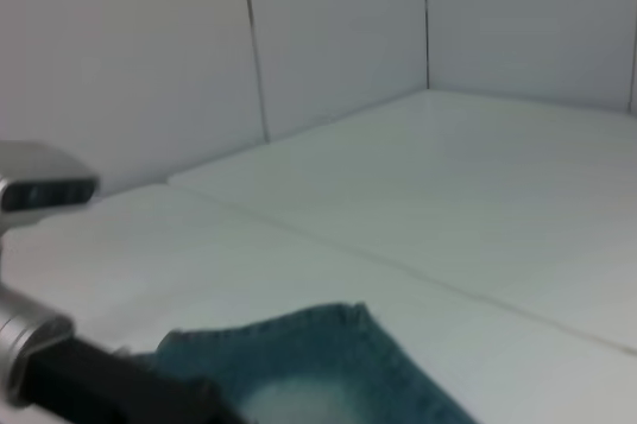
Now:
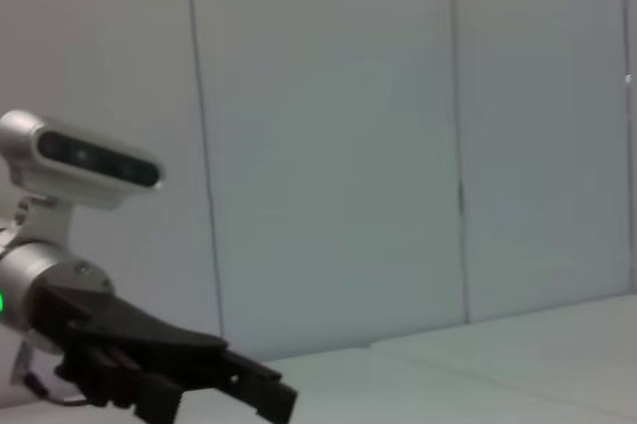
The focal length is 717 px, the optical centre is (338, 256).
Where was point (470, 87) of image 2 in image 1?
out of view
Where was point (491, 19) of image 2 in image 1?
out of view
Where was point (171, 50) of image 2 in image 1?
out of view
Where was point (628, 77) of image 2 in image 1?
out of view
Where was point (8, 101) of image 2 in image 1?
out of view
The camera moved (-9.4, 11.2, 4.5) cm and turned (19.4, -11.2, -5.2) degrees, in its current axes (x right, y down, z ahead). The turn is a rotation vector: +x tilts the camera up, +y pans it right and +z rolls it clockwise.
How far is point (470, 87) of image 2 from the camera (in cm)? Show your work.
In image 1: out of view, so can't triangulate
Depth: about 98.8 cm
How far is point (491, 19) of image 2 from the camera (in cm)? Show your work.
In image 1: out of view, so can't triangulate
Depth: about 99.4 cm
